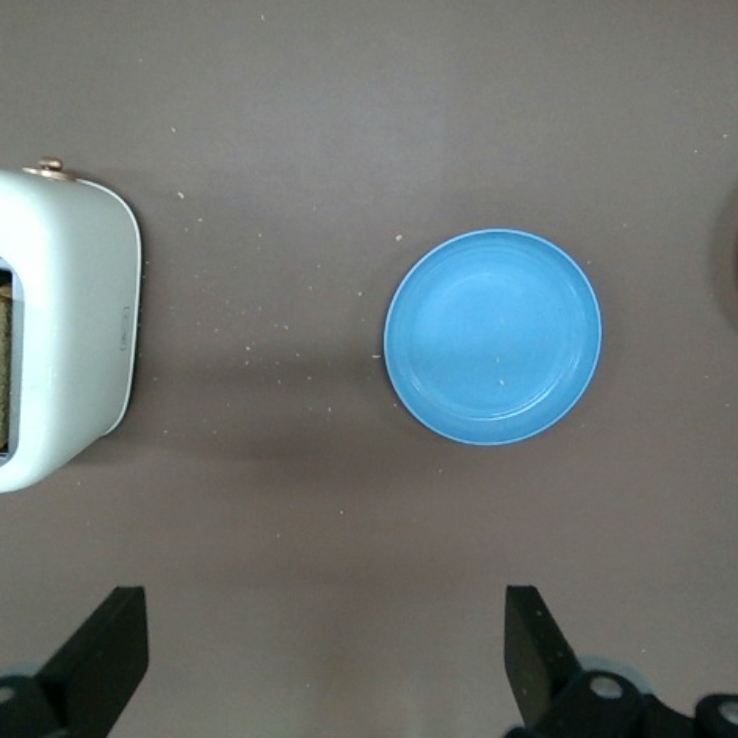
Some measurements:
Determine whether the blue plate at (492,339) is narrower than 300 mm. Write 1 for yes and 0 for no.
1
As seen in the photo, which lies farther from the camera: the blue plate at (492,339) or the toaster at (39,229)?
The blue plate.
